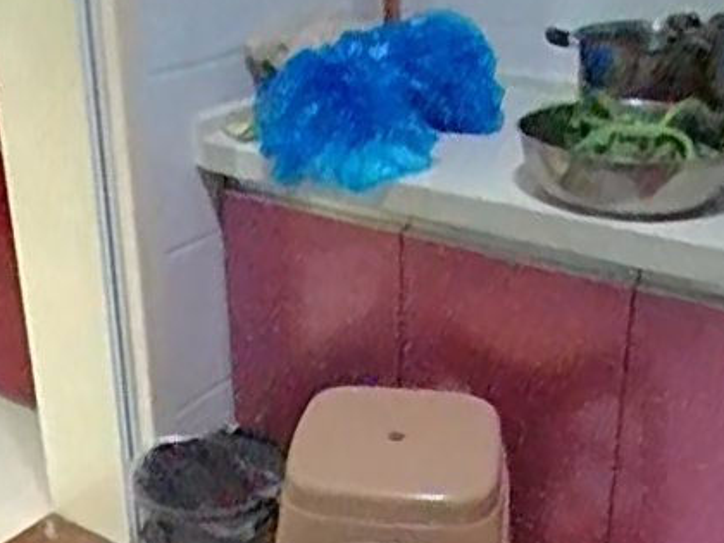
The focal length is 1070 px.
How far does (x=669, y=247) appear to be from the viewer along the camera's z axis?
131.2 centimetres

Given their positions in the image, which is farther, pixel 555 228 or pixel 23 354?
pixel 23 354

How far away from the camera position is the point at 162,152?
1686mm

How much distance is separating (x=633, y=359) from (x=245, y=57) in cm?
73.1

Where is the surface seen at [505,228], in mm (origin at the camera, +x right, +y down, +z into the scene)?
(190, -57, 1412)

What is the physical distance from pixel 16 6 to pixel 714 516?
125.1cm

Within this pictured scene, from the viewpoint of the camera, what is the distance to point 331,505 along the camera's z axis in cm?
150.2

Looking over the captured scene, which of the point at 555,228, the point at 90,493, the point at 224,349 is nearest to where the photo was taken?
the point at 555,228

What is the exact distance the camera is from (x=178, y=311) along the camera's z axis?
67.82 inches

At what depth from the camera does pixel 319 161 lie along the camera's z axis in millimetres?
1522

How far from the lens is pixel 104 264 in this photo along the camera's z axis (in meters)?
1.665

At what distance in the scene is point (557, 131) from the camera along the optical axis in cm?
155.5

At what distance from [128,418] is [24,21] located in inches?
25.54

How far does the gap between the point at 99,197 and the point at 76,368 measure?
13.47 inches

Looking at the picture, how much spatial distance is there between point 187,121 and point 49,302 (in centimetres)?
40.0

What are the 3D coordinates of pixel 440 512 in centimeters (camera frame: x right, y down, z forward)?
(10.3, 31.7, 140.5)

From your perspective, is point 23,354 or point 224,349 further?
point 23,354

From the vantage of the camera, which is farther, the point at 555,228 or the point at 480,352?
the point at 480,352

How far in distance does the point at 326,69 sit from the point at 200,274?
1.305 feet

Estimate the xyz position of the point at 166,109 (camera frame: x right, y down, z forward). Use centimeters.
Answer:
(-31.2, -25.8, 168.9)

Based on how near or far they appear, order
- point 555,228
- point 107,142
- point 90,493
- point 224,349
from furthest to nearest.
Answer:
point 90,493 > point 224,349 > point 107,142 > point 555,228

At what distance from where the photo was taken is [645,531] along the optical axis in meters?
1.622

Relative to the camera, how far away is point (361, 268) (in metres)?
1.628
